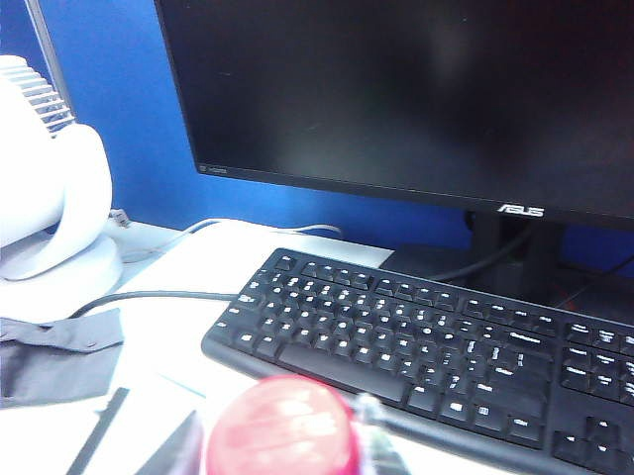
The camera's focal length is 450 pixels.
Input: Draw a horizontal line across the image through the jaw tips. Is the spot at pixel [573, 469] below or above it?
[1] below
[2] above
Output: 1
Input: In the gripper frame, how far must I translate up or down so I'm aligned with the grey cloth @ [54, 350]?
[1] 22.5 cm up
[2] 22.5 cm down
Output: 2
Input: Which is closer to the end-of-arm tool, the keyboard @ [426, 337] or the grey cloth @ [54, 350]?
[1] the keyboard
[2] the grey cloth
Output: 1
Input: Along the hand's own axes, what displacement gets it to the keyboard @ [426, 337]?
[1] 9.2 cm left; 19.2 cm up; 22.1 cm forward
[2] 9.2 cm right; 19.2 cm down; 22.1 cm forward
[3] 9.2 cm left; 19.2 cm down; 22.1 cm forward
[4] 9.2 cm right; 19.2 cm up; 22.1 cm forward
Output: 2
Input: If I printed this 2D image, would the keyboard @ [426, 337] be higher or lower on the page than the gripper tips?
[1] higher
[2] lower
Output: 1
